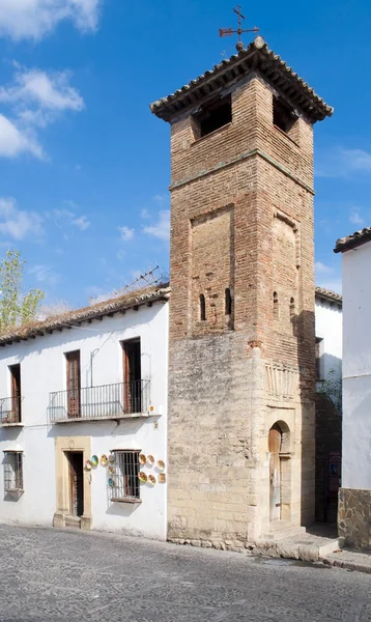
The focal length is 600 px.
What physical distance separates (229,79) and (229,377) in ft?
20.4

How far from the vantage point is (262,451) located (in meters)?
11.2

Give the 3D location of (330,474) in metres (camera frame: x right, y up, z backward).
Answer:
(3.09, -3.49, -12.87)

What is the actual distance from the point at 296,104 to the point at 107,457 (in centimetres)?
910

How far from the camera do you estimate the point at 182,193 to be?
43.8 feet

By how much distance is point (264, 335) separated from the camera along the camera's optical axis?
1165cm

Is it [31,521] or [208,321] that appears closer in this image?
[208,321]

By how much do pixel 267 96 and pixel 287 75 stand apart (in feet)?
2.09

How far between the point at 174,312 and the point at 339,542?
5.55m

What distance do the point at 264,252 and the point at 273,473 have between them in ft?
14.5

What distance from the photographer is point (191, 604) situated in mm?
7664

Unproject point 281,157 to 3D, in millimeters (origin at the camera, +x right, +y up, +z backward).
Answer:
(2037, 3270, -12797)

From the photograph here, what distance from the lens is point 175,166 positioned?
13.7m

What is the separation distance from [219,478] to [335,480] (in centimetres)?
284

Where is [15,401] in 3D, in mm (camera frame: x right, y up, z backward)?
(-4962, -2639, -17531)

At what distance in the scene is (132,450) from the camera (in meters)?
13.2

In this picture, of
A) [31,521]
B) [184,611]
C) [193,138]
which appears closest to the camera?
[184,611]

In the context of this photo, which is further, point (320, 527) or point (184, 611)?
point (320, 527)

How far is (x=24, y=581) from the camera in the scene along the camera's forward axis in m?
9.20

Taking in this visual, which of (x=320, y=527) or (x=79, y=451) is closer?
(x=320, y=527)

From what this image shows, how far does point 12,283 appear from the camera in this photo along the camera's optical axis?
27.2 m

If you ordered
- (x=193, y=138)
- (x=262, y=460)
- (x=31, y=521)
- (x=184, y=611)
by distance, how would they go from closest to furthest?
1. (x=184, y=611)
2. (x=262, y=460)
3. (x=193, y=138)
4. (x=31, y=521)

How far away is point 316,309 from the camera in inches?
595
